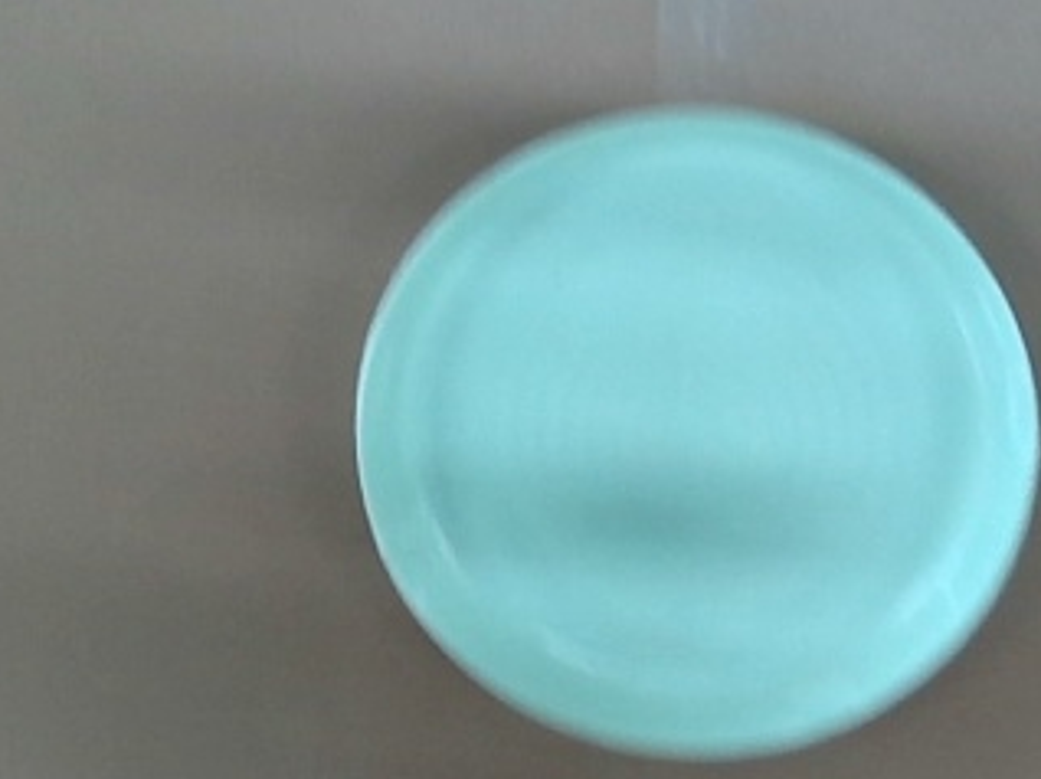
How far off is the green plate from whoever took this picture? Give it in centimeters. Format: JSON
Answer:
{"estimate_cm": 35.4}
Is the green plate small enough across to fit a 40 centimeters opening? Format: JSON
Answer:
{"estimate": true}
